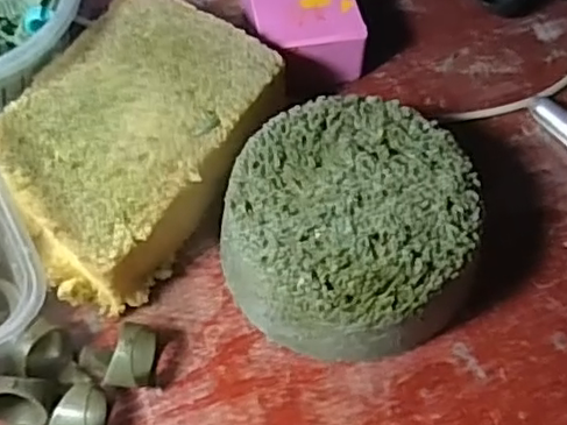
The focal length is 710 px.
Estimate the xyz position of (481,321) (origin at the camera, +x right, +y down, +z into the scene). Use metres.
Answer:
(0.083, 0.046, 0.302)

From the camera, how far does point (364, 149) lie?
292mm

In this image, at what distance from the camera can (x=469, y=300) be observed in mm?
300

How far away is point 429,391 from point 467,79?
0.166 meters

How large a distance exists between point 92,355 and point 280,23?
0.176m

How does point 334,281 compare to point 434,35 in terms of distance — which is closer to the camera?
point 334,281

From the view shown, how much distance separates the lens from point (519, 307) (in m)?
0.303

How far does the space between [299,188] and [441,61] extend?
139 millimetres

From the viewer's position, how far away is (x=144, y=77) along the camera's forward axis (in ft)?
1.023

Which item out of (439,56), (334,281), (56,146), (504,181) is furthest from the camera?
(439,56)

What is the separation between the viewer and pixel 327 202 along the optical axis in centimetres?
28.1

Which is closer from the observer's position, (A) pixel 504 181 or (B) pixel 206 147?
(B) pixel 206 147

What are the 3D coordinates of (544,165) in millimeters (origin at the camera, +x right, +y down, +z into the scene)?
(125, -23, 342)

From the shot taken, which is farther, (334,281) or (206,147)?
(206,147)

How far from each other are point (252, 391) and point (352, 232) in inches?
2.97

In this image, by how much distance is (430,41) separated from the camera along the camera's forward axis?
1.260 ft

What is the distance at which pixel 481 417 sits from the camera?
281 millimetres

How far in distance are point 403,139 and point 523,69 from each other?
0.381 ft

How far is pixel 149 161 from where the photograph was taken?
292 millimetres

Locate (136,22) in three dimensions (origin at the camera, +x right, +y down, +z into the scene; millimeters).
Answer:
(-68, -88, 327)

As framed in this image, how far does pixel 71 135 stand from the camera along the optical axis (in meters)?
0.297

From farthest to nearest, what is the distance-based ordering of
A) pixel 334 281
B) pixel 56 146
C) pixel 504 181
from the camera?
pixel 504 181, pixel 56 146, pixel 334 281
